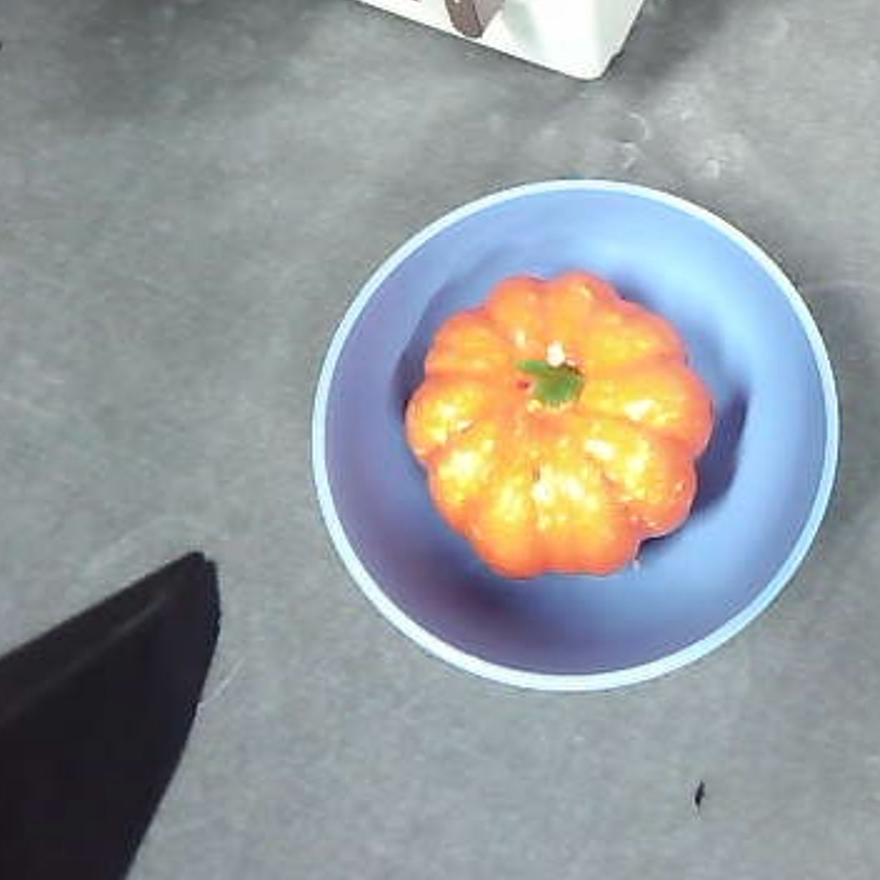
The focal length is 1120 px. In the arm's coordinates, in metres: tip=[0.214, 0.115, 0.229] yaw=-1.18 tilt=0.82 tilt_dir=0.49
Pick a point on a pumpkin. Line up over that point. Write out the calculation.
Pumpkin: at (556, 423)
Going straight down, the gripper lands at: (682, 750)
Gap right in the picture ≈ -0.028 m
Gap up in the picture ≈ 0.072 m
Picture right, in the arm's axes = (cos(yaw), sin(yaw)) = (cos(-1.18), sin(-1.18)) = (0.381, -0.925)
Picture up, in the arm's axes = (-sin(yaw), cos(yaw)) = (0.925, 0.381)
Move = gap right × picture right + gap up × picture up = -0.028 × (0.381, -0.925) + 0.072 × (0.925, 0.381) = (0.056, 0.053) m
Goal = tip + move = (0.214, 0.115) + (0.056, 0.053) = (0.270, 0.168) m
Length of the move = √(0.056² + 0.053²) = 0.077 m
Lined up to begin with (within 0.02 m)? 0.077 ≥ 0.02, so no
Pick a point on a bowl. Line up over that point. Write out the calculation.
Bowl: at (773, 473)
Going straight down, the gripper lands at: (682, 750)
Gap right in the picture ≈ 0.029 m
Gap up in the picture ≈ 0.069 m
Picture right, in the arm's axes = (cos(yaw), sin(yaw)) = (cos(-1.18), sin(-1.18)) = (0.381, -0.925)
Picture up, in the arm's axes = (-sin(yaw), cos(yaw)) = (0.925, 0.381)
Move = gap right × picture right + gap up × picture up = 0.029 × (0.381, -0.925) + 0.069 × (0.925, 0.381) = (0.075, -0.001) m
Goal = tip + move = (0.214, 0.115) + (0.075, -0.001) = (0.289, 0.114) m
Length of the move = √(0.075² + (-0.001)²) = 0.075 m
Lined up to begin with (within 0.02 m)? 0.075 ≥ 0.02, so no
